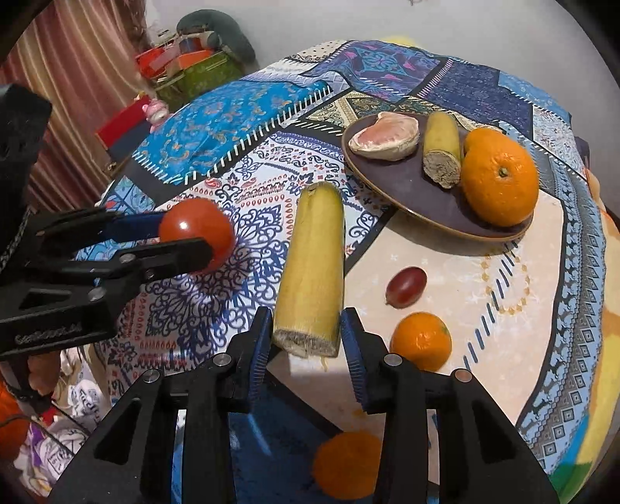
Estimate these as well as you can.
Not the pixel distance, the real one: how far is the pomelo segment at 385,135 from the dark brown plate at 407,190, in metres?
approximately 0.055 meters
How far are the red grape at 406,287 and the small mandarin at 420,341 from each other, in metres?
approximately 0.037 meters
From the camera, how far is the pomelo segment at 385,135, in metres?
approximately 0.180 meters
In three-dimensional space, how far apart are the surface at 191,213 and the surface at 207,355, in metres?
approximately 0.086 meters
the depth at the surface at 281,185, in metres?
approximately 0.203 meters
What is the distance between the camera and the red grape at 406,287, in metres?
approximately 0.128 meters
closer to camera: the dark brown plate at 407,190 or the small mandarin at 420,341?
the small mandarin
